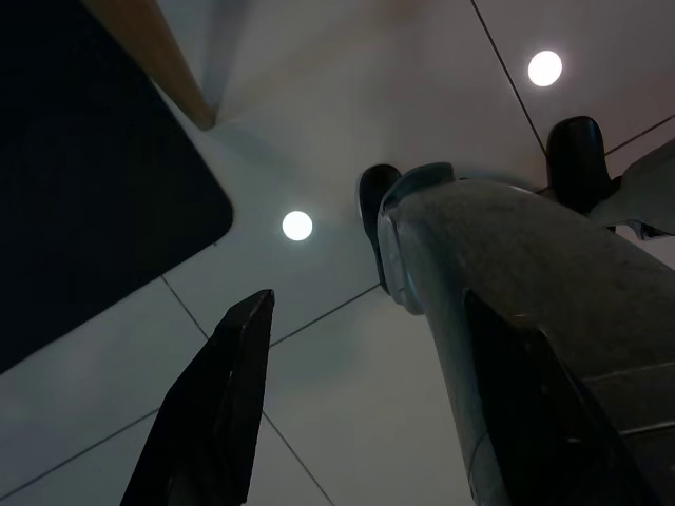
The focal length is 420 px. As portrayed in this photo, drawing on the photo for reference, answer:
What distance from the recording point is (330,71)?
0.569 meters

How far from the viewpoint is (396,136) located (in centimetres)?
59.6

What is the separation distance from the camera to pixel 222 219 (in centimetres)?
61.3

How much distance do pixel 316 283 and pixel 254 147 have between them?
0.218 metres

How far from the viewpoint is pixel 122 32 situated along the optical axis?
0.940 feet

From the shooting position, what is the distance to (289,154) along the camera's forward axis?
0.595 meters

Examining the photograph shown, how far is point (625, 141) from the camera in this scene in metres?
0.603

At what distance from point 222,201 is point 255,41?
8.70 inches

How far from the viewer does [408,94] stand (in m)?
0.584

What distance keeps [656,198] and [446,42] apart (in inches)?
12.97

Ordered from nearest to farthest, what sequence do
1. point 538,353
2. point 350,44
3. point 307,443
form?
point 538,353
point 350,44
point 307,443

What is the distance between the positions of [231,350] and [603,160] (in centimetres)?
65.5

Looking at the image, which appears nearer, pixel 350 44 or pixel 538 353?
pixel 538 353

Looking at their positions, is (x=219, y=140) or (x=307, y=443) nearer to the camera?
(x=219, y=140)

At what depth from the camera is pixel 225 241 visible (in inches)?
24.47

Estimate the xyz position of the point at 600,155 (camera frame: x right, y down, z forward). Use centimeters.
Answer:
(36.5, -13.7, 57.7)

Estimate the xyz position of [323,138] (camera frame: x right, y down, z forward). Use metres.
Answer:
(-0.020, -0.162, 0.591)

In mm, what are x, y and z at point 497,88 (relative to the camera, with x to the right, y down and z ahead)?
(225, -233, 587)

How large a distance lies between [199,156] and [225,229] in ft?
0.355

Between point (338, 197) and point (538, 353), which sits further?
point (338, 197)

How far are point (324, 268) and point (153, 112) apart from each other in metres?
0.322

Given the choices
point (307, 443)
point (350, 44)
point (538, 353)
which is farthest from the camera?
point (307, 443)

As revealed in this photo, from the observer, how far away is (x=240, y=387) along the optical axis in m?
0.081
